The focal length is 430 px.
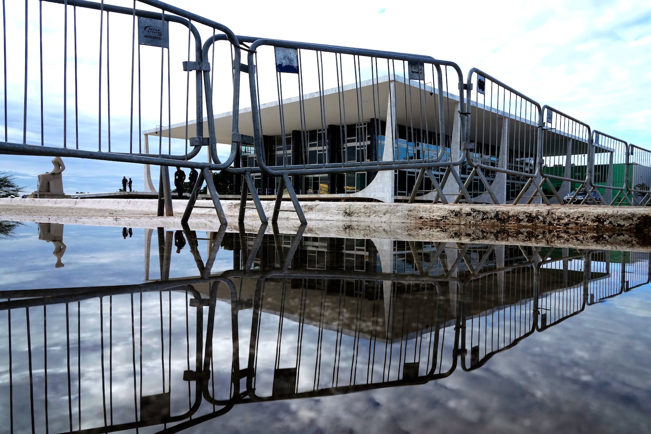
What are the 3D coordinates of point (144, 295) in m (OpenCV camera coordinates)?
(-0.48, 0.21, 1.14)

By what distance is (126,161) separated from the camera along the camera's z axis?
291 cm

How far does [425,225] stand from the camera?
12.6 ft

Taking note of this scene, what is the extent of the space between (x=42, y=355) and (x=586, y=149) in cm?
1409

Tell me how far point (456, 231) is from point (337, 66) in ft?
6.66

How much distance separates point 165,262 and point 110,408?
4.28 ft

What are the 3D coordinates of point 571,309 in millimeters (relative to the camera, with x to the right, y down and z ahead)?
(603, 227, 1044)

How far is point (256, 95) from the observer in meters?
3.83

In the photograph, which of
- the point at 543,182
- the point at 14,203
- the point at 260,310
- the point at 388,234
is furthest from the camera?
the point at 14,203

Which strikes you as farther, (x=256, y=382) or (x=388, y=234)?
(x=388, y=234)

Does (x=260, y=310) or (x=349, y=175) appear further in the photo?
(x=349, y=175)

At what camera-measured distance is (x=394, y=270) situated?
162cm

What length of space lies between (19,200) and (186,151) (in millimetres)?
9008

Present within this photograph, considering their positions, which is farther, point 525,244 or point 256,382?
point 525,244

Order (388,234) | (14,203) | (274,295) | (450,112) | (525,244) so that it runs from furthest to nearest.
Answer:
(450,112) > (14,203) > (388,234) > (525,244) > (274,295)

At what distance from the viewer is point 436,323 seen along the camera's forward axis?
885mm

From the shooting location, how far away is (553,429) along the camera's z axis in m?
0.47

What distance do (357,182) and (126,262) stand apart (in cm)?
2143

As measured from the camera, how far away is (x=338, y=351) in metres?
0.72

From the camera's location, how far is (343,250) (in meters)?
2.18

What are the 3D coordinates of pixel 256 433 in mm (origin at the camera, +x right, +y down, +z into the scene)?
(-76, 240, 471)

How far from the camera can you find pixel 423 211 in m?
3.89

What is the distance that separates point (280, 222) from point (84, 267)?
3.10 m
